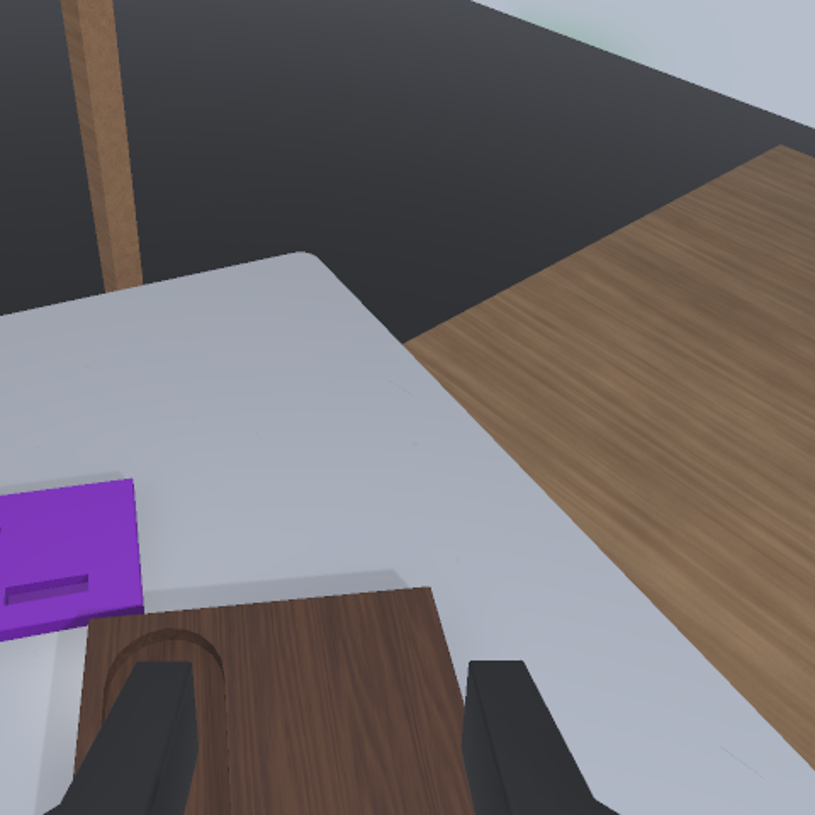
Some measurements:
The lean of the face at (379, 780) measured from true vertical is 90 degrees.
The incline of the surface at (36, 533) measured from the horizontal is 0 degrees.
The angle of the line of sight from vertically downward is 48 degrees.
